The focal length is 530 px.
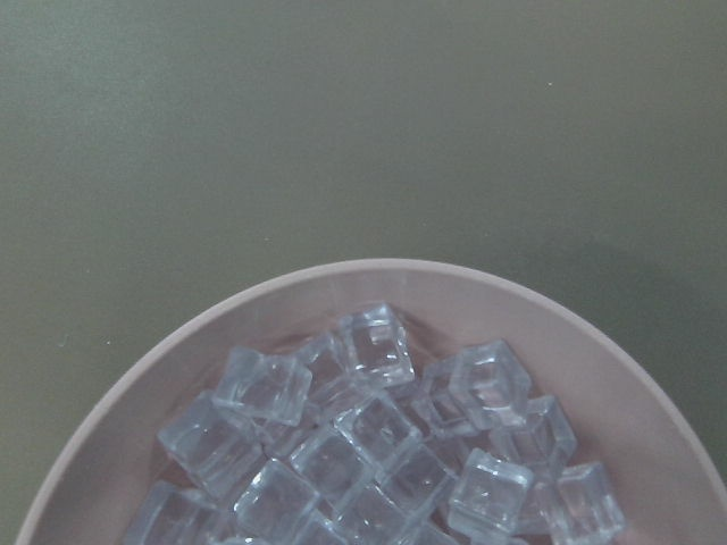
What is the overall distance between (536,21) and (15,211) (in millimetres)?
313

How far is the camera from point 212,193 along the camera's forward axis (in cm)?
26.8

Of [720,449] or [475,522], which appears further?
[720,449]

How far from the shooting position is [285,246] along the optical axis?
26.4 centimetres

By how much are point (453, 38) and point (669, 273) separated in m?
0.183

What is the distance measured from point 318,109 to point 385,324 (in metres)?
0.149

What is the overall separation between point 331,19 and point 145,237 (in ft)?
0.547

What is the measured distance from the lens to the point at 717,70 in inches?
13.17

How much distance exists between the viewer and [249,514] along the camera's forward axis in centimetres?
18.1

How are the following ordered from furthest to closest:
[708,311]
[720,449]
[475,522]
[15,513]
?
[708,311], [720,449], [15,513], [475,522]

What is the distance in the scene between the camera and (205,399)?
179 millimetres

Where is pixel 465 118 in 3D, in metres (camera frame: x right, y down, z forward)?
(0.057, -0.089, 0.300)

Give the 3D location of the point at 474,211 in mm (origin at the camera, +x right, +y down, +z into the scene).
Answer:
(59, -34, 283)

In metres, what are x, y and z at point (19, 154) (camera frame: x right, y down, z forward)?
(-0.171, -0.060, 0.262)

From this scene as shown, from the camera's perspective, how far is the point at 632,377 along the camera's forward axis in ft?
0.541

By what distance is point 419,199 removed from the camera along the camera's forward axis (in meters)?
0.281

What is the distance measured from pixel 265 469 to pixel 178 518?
3.2cm

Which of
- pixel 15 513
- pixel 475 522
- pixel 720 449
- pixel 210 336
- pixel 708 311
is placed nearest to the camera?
pixel 210 336

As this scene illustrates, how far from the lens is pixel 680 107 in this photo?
1.055ft

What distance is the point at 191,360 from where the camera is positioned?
0.165 m

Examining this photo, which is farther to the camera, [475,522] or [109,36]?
[109,36]

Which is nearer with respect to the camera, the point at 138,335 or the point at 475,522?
the point at 475,522

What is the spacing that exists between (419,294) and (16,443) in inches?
7.21
